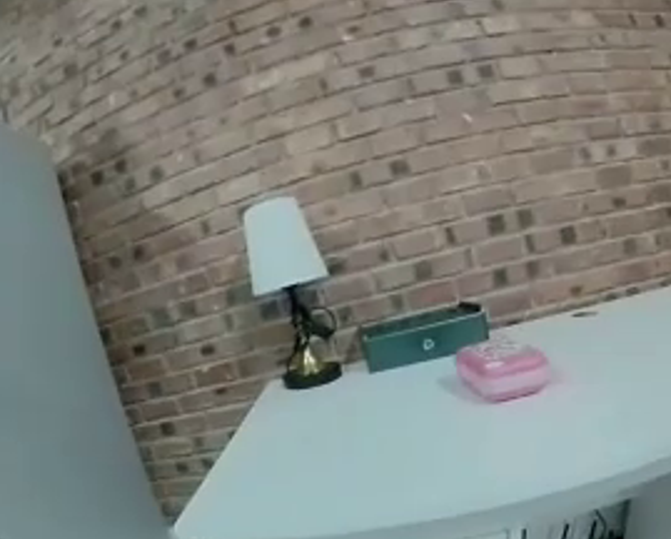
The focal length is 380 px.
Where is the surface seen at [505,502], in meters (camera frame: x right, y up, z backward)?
(0.164, -0.197, -0.303)

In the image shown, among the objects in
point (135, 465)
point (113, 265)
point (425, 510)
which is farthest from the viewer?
point (113, 265)

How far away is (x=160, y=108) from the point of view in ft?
3.13

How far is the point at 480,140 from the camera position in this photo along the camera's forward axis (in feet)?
3.25

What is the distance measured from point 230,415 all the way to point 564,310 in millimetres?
932

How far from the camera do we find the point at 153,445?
915mm

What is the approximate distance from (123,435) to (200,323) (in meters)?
0.37

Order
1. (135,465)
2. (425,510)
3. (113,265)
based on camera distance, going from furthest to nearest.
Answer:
1. (113,265)
2. (135,465)
3. (425,510)

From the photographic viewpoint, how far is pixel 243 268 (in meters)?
0.95

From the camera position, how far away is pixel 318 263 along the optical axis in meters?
0.82

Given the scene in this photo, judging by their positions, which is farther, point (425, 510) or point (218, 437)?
point (218, 437)

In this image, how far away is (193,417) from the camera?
0.93 metres

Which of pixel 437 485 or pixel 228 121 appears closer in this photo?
pixel 437 485

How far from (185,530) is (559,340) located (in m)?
0.77

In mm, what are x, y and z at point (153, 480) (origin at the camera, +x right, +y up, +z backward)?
(-519, -620, -911)

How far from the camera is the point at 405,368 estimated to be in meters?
0.79

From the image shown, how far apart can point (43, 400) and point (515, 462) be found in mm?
796

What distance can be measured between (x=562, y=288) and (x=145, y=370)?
114.1 centimetres

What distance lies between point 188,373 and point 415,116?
0.89 metres

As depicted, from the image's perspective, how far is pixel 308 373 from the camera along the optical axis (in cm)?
82.0

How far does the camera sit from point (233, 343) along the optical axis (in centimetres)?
94.0

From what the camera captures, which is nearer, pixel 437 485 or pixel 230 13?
pixel 437 485

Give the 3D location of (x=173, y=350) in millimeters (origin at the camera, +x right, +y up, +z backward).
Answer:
(-428, -210, -930)
